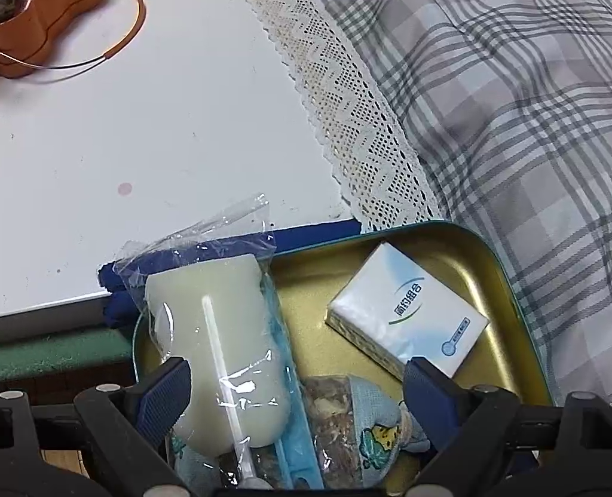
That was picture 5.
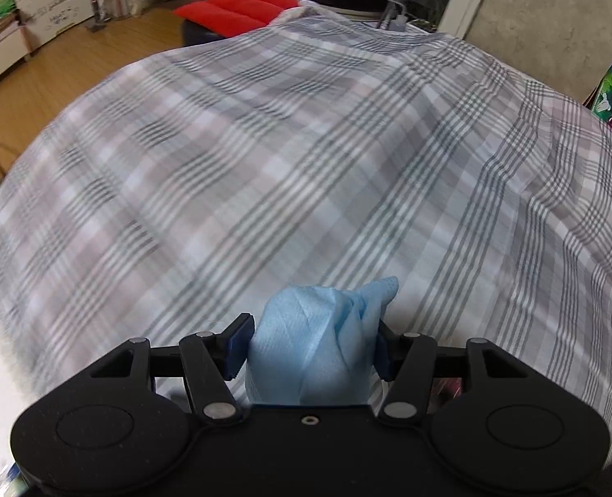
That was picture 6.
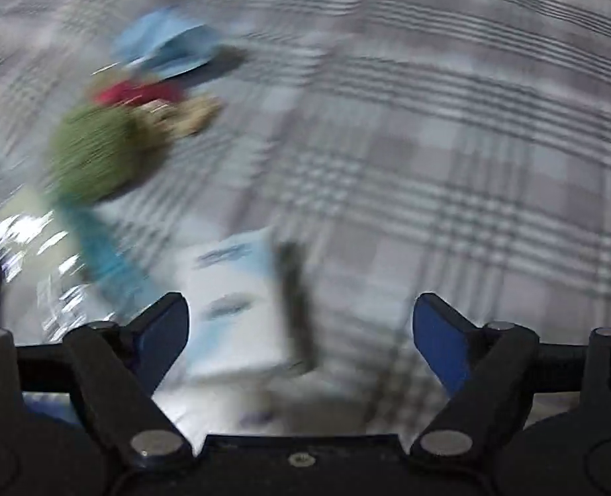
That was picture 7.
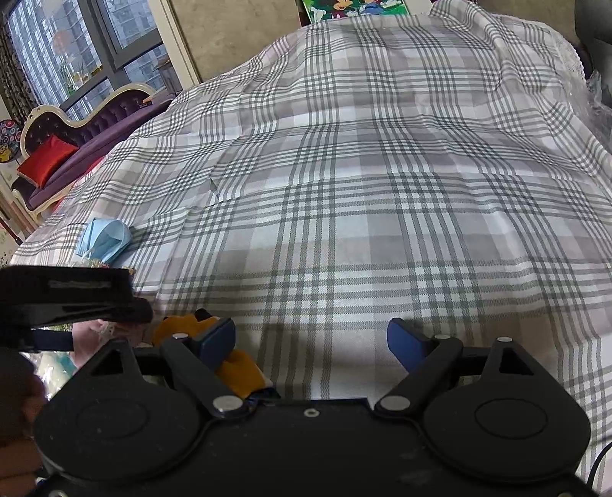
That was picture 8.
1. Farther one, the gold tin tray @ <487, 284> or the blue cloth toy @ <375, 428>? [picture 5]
the gold tin tray
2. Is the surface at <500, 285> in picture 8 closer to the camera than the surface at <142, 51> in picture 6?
yes
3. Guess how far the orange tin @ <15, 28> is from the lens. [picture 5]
11.0 inches
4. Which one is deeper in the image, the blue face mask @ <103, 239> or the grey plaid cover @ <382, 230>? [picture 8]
the blue face mask
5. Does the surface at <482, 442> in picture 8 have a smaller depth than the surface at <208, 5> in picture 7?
yes
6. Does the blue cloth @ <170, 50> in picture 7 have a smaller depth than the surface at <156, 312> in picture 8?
no
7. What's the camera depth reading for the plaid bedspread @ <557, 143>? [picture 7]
11.3 inches
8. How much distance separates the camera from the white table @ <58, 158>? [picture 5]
11.3 inches
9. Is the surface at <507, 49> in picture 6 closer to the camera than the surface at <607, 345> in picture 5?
no
